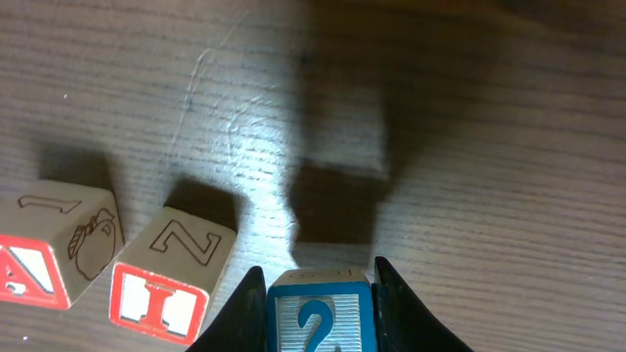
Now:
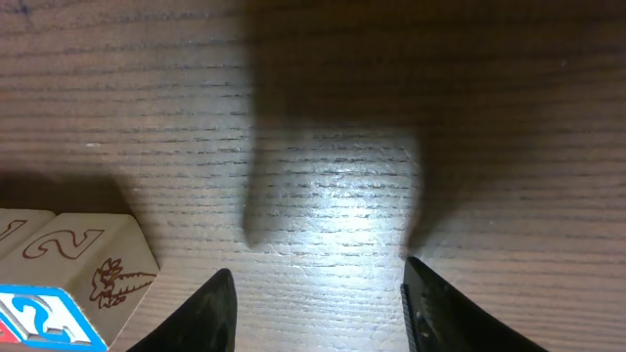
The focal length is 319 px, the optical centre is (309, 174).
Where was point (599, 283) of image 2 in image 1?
out of view
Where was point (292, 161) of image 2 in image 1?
[463, 211]
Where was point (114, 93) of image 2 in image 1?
[343, 133]
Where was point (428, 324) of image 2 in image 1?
on the gripper
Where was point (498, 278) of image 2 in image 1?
[578, 321]
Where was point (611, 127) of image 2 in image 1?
out of view
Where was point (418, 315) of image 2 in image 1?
on the gripper
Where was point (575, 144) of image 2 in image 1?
out of view
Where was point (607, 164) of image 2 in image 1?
out of view
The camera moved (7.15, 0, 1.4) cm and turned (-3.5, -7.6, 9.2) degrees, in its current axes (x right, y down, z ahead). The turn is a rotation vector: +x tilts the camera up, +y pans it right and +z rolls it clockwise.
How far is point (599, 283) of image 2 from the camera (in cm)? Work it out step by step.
In image 1: out of view, so can't triangulate
Depth by eye: about 9.4 cm
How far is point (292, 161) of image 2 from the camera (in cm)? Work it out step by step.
In image 1: (463, 211)
Lens distortion: small
Corrected for the turn = (463, 211) rotated by (3.5, 7.6, -9.2) degrees = (521, 163)
Shift in x = 521 - 292 = 229 px
Pixels from centre = 521 - 309 = 212 px
Depth = (focal length * move right - pixels from centre * move ahead) / shift = (319 * 7.15 - 212 * 1.4) / 229 = (2280.85 - 296.8) / 229 = 1984.05 / 229 = 8.7 cm
